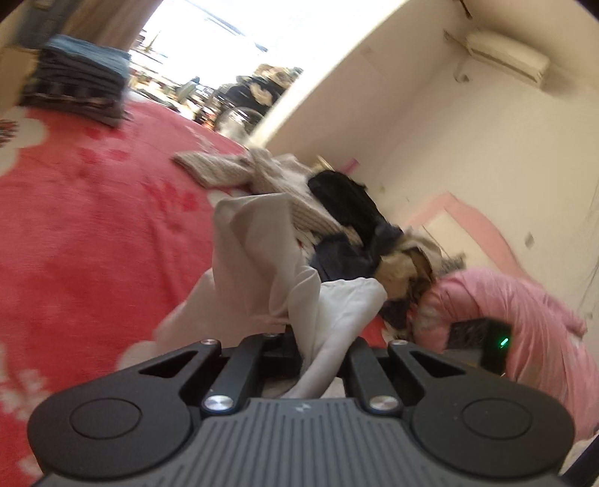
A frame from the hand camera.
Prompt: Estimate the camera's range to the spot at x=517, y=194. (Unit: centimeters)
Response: about 137.3 cm

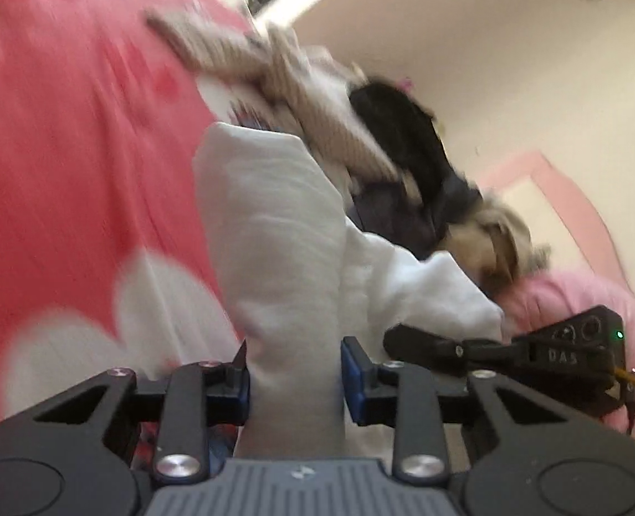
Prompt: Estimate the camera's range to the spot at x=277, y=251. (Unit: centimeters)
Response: about 14.9 cm

